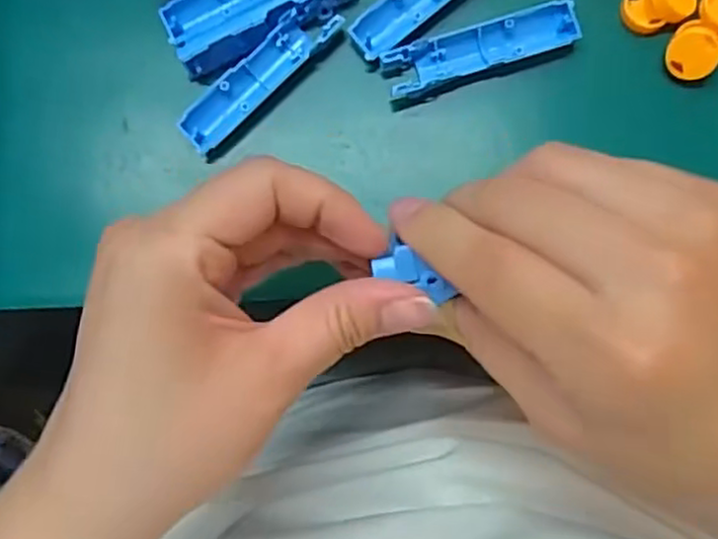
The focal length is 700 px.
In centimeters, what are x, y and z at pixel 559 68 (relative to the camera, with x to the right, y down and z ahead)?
(8.8, -8.8, 30.8)

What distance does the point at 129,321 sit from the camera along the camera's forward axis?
18.6cm

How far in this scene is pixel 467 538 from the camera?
28.6 cm

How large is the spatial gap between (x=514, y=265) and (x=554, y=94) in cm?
16.2

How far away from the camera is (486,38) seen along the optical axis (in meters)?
0.28

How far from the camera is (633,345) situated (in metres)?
0.16

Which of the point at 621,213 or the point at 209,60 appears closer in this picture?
the point at 621,213

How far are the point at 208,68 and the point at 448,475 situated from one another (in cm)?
20.0

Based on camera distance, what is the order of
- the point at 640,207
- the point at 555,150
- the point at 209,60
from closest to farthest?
1. the point at 640,207
2. the point at 555,150
3. the point at 209,60

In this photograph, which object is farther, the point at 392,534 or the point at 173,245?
the point at 392,534

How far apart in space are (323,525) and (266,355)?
0.435 feet

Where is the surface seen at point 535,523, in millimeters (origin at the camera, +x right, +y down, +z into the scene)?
(73, 105, 293)

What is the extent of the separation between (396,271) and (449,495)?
5.23 inches

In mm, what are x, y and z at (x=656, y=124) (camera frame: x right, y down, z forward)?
(129, -63, 307)

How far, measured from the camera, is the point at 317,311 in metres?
0.20

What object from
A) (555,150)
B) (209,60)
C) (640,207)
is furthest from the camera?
(209,60)

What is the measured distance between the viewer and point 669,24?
0.920ft

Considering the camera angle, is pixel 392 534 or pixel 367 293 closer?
pixel 367 293

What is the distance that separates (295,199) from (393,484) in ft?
0.53

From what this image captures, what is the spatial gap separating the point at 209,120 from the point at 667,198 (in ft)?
0.59

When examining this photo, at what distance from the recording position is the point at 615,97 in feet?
1.01

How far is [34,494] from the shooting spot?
198 mm

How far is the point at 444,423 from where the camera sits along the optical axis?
0.32m
